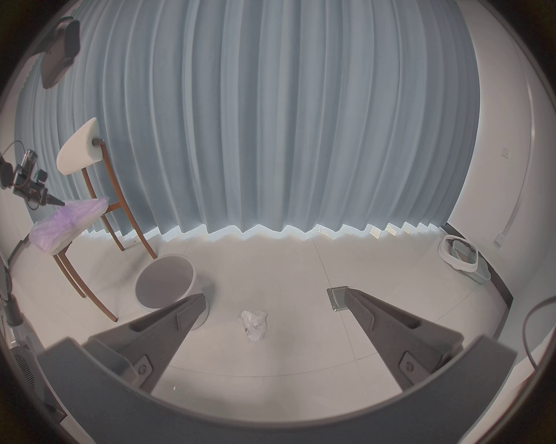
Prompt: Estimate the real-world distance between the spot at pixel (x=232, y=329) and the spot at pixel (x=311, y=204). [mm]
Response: approx 711 millimetres

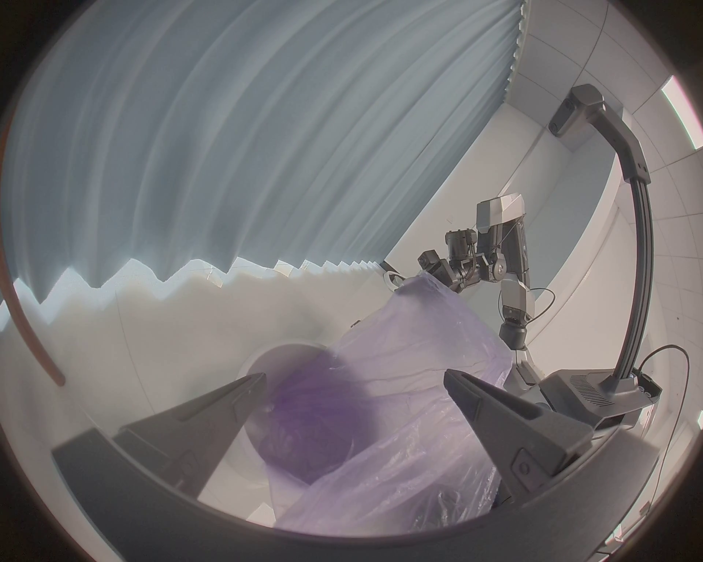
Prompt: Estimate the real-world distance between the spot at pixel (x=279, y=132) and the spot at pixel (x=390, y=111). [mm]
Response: approx 495 millimetres

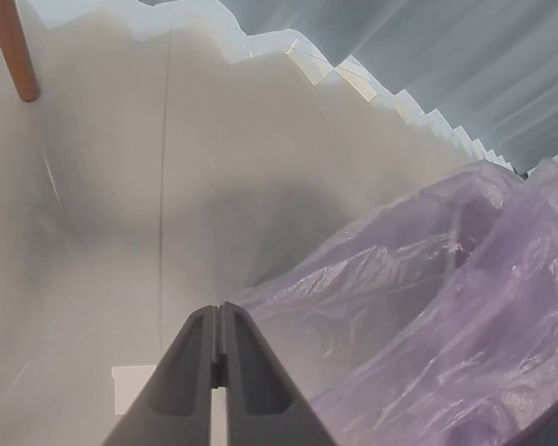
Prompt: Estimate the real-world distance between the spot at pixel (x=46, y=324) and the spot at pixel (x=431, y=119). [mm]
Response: approx 1078 millimetres

